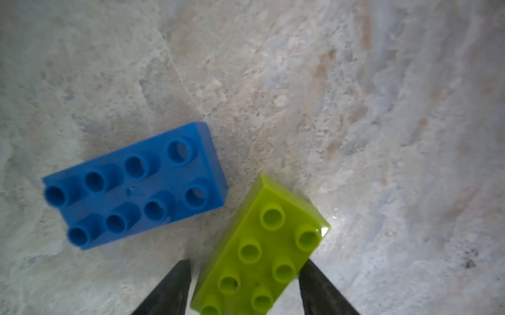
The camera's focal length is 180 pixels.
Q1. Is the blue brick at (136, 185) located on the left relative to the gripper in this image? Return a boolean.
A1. True

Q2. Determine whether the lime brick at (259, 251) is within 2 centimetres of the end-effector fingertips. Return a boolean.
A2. False

